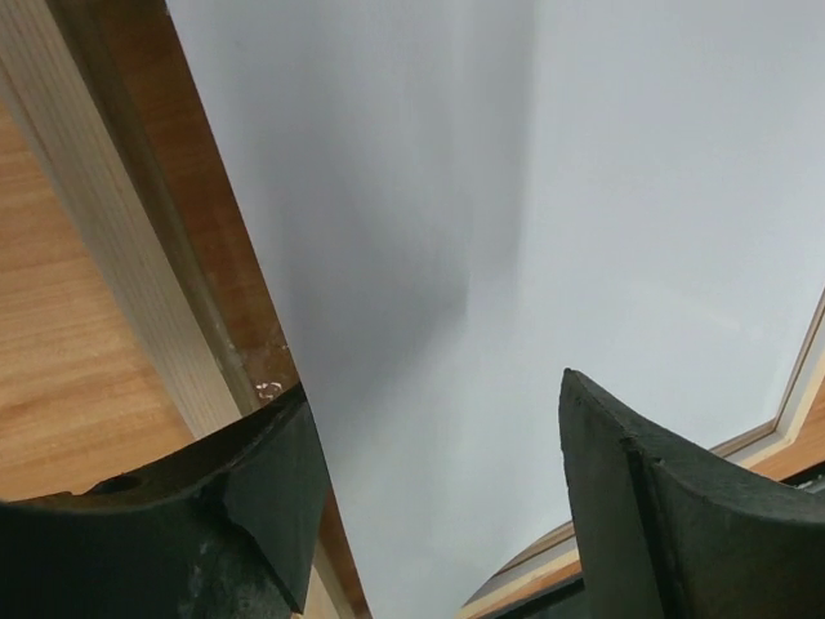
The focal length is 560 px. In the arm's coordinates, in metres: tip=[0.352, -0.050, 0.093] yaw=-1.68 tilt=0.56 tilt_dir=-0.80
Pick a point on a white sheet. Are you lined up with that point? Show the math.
White sheet: pixel (547, 181)
Where the gripper would land: (393, 302)
Offset right in the image ≈ 0.057 m
Offset up in the image ≈ 0.036 m
Image right, in the arm's axes = (cos(yaw), sin(yaw)) = (cos(-1.68), sin(-1.68)) = (-0.109, -0.994)
Image up, in the arm's axes = (-sin(yaw), cos(yaw)) = (0.994, -0.109)
Move = offset right * image right + offset up * image up = 0.057 * (-0.109, -0.994) + 0.036 * (0.994, -0.109) = (0.030, -0.061) m
New position = tip + move = (0.352, -0.050) + (0.030, -0.061) = (0.382, -0.111) m
Length of the move = sqrt(0.030^2 + (-0.061)^2) = 0.068 m
Lined up (within 0.02 m)? 0.068 >= 0.02, so no
